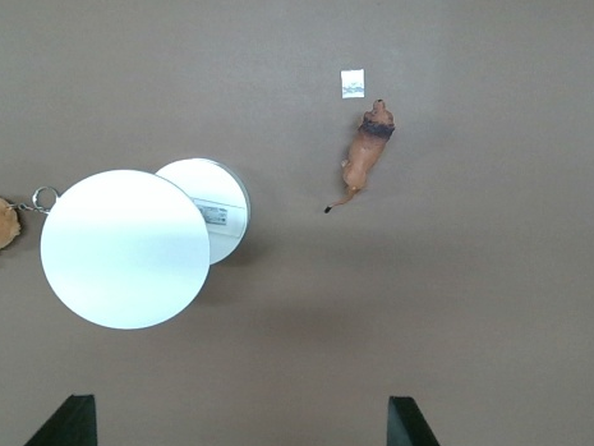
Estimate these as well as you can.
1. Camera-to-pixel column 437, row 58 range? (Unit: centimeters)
53.7
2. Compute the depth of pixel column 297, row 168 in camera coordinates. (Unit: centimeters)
55.3
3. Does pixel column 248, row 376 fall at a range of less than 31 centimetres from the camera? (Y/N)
N
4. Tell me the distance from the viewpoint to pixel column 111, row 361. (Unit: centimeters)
58.4
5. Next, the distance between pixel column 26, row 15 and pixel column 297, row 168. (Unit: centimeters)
33.9
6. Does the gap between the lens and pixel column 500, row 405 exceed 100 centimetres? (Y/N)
N
